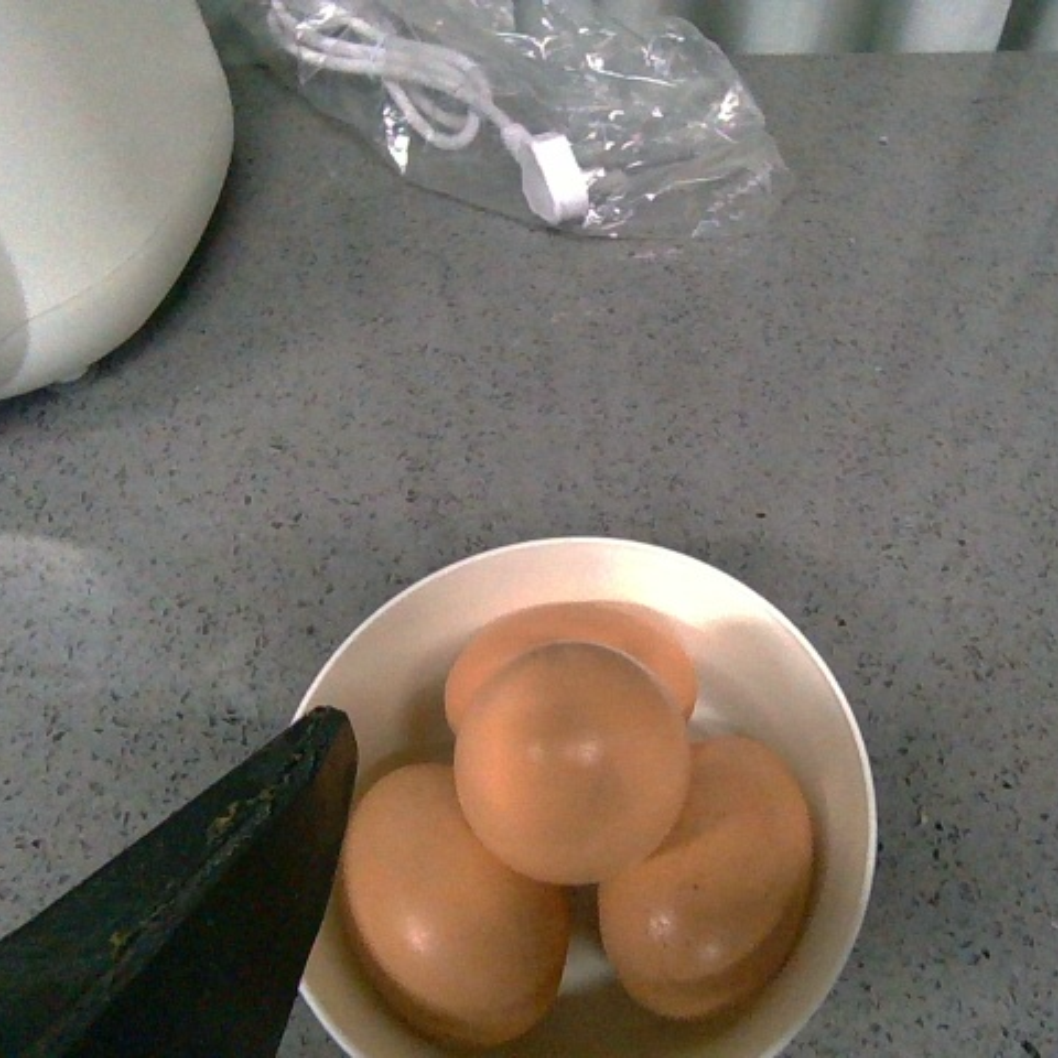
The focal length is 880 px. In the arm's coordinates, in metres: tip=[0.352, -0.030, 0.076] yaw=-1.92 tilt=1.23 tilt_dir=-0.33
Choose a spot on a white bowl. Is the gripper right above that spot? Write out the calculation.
White bowl: pixel (768, 688)
Spot straight below the gripper: (680, 941)
Offset right in the picture ≈ 0.021 m
Offset up in the picture ≈ 0.054 m
Picture right, in the arm's axes = (cos(yaw), sin(yaw)) = (cos(-1.92), sin(-1.92)) = (-0.342, -0.940)
Picture up, in the arm's axes = (-sin(yaw), cos(yaw)) = (0.940, -0.342)
Move = offset right * picture right + offset up * picture up = 0.021 * (-0.342, -0.940) + 0.054 * (0.940, -0.342) = (0.044, -0.038) m
Goal = tip + move = (0.352, -0.030) + (0.044, -0.038) = (0.396, -0.068) m
Distance to move = sqrt(0.044^2 + (-0.038)^2) = 0.058 m
Lined up (within 0.02 m)? 0.058 >= 0.02, so no
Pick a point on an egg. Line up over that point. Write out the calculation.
Egg: pixel (571, 761)
Spot straight below the gripper: (680, 941)
Offset right in the picture ≈ -0.018 m
Offset up in the picture ≈ 0.016 m
Picture right, in the arm's axes = (cos(yaw), sin(yaw)) = (cos(-1.92), sin(-1.92)) = (-0.342, -0.940)
Picture up, in the arm's axes = (-sin(yaw), cos(yaw)) = (0.940, -0.342)
Move = offset right * picture right + offset up * picture up = -0.018 * (-0.342, -0.940) + 0.016 * (0.940, -0.342) = (0.021, 0.011) m
Goal = tip + move = (0.352, -0.030) + (0.021, 0.011) = (0.373, -0.019) m
Distance to move = sqrt(0.021^2 + 0.011^2) = 0.024 m
Lined up to begin with (within 0.02 m)? 0.024 >= 0.02, so no
